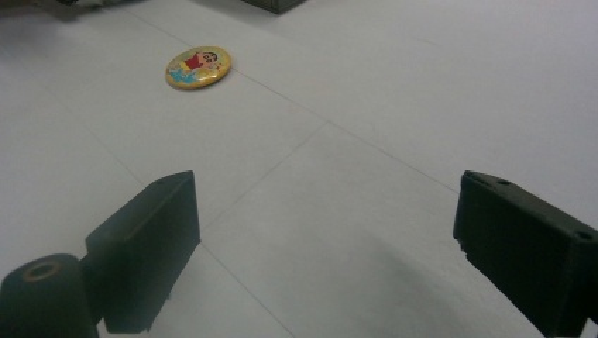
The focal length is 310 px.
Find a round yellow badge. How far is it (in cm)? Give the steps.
Location: (200, 66)
Edges: (165, 75), (230, 59)
Size in pixels = sqrt((230 - 165)^2 + (75 - 59)^2) = 67 px
Real size: about 4.3 cm
Depth = focal length * real size / size in pixels = 310 * 4.3 / 67 = 19.9 cm
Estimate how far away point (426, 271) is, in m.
0.121
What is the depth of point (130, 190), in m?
0.150
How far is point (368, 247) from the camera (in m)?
0.128
